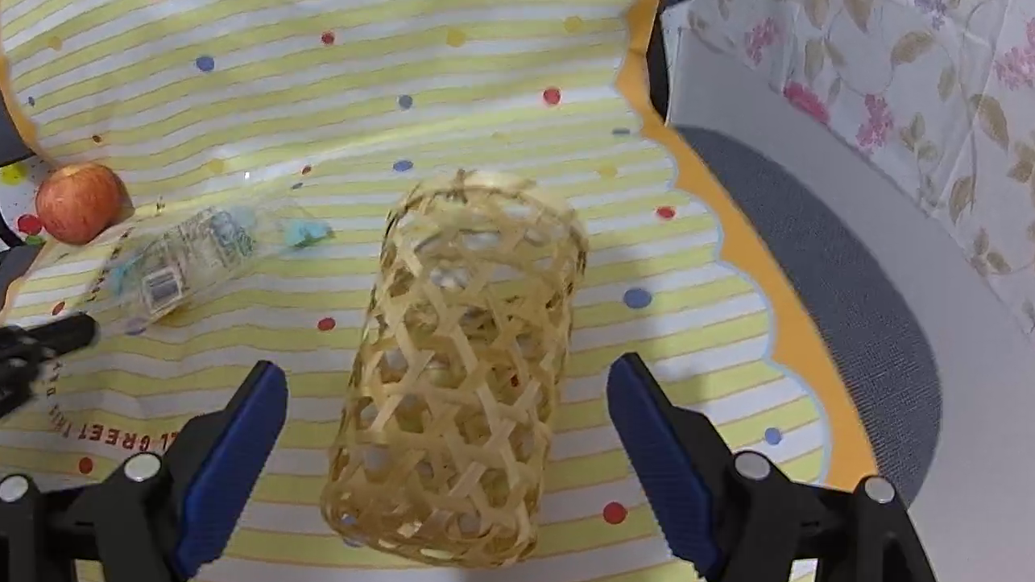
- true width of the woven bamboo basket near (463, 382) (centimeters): 7.0
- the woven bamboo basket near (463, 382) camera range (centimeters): 14.7
